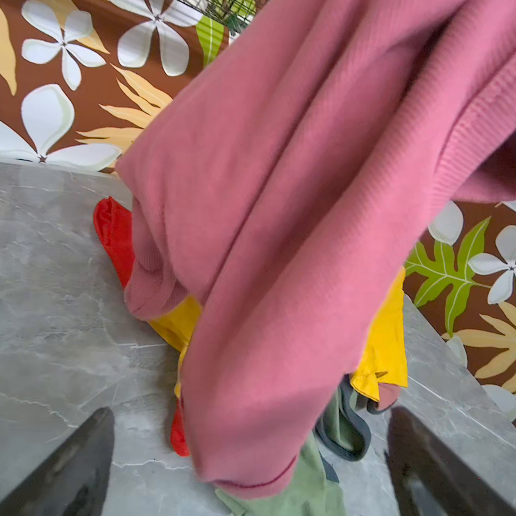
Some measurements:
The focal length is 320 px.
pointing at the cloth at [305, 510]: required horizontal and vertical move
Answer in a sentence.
To aim the arm at the cloth at [305, 510], jog it 47 mm right and 215 mm down.
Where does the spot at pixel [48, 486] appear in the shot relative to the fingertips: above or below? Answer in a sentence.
In the shot, the spot at pixel [48, 486] is below the fingertips.
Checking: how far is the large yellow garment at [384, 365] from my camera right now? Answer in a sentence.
Seen from the camera, the large yellow garment at [384, 365] lies at a depth of 351 mm.
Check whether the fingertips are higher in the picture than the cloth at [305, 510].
Yes.
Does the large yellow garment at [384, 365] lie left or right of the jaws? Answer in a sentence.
Relative to my fingers, the large yellow garment at [384, 365] is on my right.
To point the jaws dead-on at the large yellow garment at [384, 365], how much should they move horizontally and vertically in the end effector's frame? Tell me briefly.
The gripper should go 149 mm right and 179 mm down.
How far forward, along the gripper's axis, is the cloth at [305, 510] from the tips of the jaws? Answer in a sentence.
Along where the gripper points, the separation between its tips and the cloth at [305, 510] is 84 mm.
